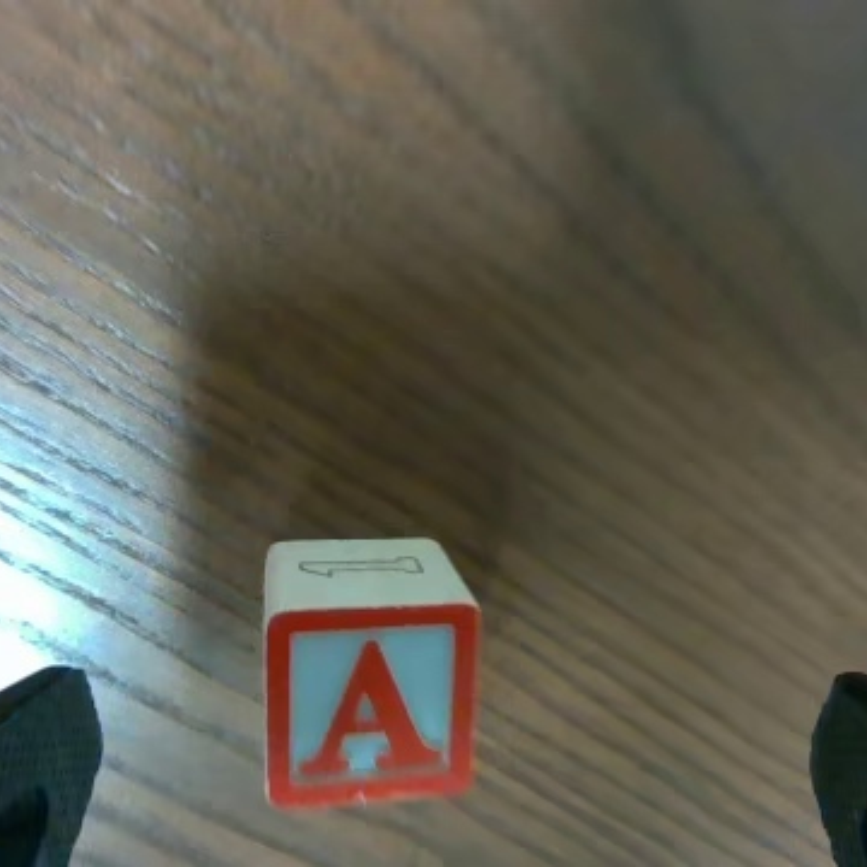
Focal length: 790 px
In camera coordinates, the block located at <372, 603> has a depth of 107 millimeters.
The real width of the block located at <372, 603> is roughly 29 millimeters.
